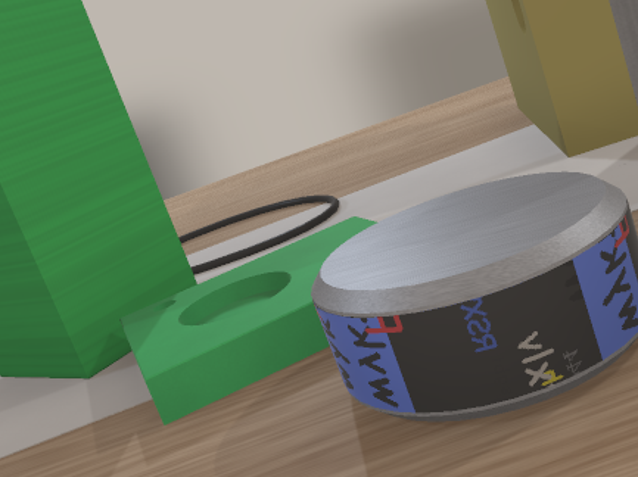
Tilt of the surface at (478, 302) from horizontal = 88°
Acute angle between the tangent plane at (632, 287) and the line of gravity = 0°
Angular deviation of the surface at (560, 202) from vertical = 90°
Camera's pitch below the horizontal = 13°
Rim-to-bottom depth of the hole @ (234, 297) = 7 millimetres
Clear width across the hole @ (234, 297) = 43 millimetres
